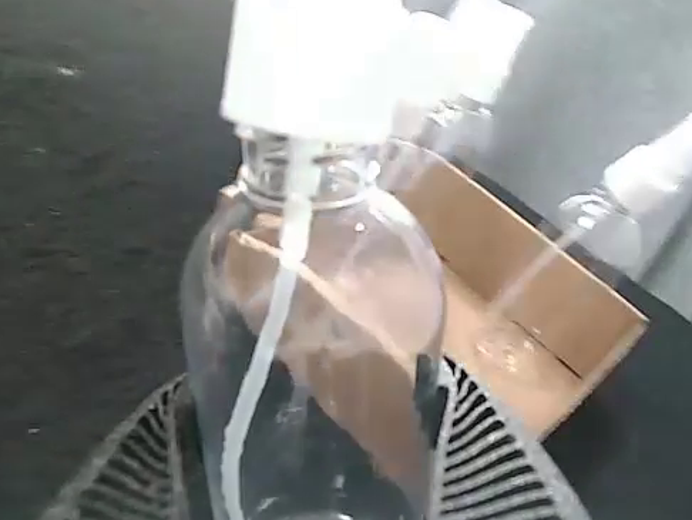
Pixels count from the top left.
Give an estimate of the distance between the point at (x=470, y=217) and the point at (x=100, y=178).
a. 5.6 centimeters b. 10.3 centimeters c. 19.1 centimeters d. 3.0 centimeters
c
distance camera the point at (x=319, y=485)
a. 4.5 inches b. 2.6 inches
a
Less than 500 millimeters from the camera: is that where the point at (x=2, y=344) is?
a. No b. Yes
b
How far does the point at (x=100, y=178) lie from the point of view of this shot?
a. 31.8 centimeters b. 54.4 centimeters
a
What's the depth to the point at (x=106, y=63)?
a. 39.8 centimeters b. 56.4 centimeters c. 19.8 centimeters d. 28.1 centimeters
a
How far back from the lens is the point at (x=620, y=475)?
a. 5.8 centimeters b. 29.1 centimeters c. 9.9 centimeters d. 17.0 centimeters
b
